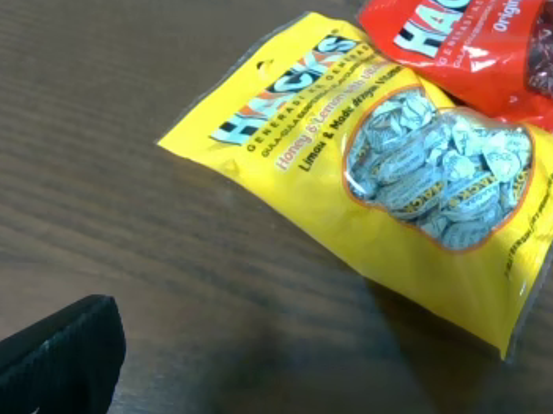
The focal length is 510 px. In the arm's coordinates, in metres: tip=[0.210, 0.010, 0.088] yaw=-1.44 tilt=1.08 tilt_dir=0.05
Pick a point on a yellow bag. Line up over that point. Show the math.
Yellow bag: at (432, 191)
Going straight down, the gripper lands at: (302, 406)
Offset right in the picture ≈ 0.040 m
Offset up in the picture ≈ 0.068 m
Picture right, in the arm's axes = (cos(yaw), sin(yaw)) = (cos(-1.44), sin(-1.44)) = (0.130, -0.991)
Picture up, in the arm's axes = (-sin(yaw), cos(yaw)) = (0.991, 0.130)
Move = offset right · picture right + offset up · picture up = 0.040 · (0.130, -0.991) + 0.068 · (0.991, 0.130) = (0.073, -0.031) m
Target = tip + move = (0.210, 0.010) + (0.073, -0.031) = (0.283, -0.021) m
Distance to move = √(0.073² + (-0.031)²) = 0.079 m
Lined up before the move (within 0.02 m)? 0.079 ≥ 0.02, so no
